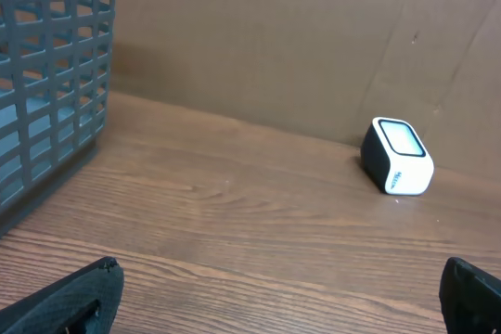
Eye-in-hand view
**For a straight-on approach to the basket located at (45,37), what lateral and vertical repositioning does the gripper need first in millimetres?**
left by 181, up by 61

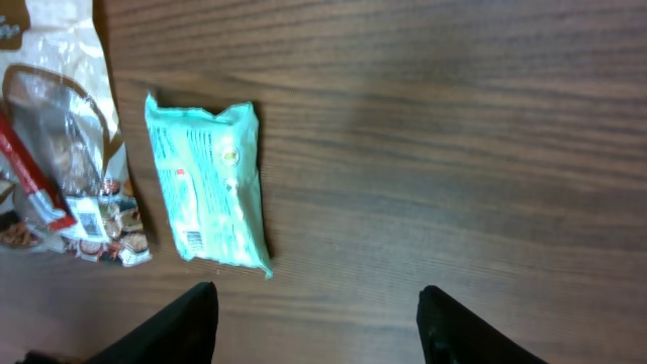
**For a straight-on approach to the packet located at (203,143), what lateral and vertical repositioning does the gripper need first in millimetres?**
left by 70, up by 11

